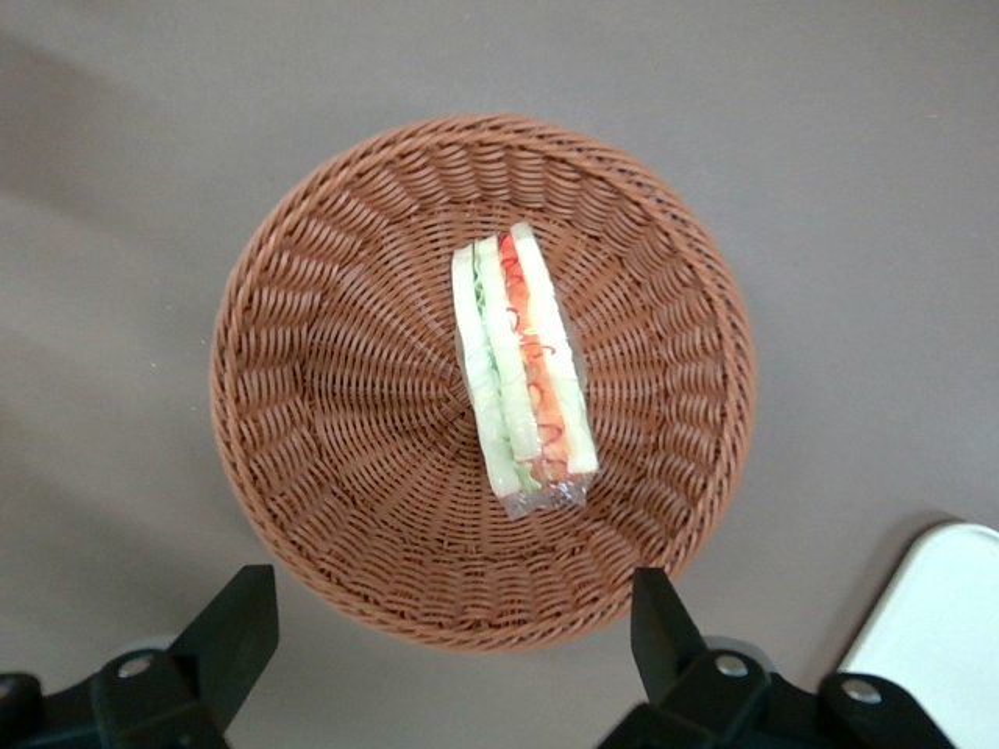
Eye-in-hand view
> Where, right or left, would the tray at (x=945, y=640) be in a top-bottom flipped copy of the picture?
right
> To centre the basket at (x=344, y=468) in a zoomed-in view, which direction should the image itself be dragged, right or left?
right
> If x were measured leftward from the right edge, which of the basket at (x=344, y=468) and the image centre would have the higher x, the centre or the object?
the object
